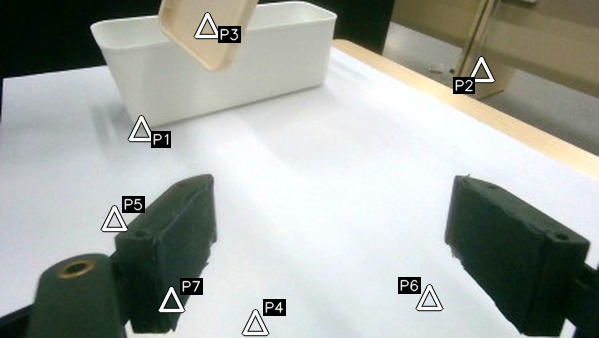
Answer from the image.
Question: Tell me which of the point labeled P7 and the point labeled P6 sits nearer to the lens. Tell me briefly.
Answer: The closer one is the point labeled P7.

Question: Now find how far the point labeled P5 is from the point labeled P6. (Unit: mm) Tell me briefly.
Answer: Around 248 millimeters, point to point.

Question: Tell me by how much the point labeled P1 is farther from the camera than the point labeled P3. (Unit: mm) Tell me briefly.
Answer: That's about 106 millimeters.

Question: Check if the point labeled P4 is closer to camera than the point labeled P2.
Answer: yes

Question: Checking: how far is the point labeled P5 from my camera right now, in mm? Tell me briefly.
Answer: Roughly 256 millimeters from the viewpoint.

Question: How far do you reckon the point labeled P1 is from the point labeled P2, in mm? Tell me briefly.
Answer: Somewhere around 1961 millimeters.

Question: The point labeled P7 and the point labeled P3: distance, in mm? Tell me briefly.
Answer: Roughly 233 millimeters.

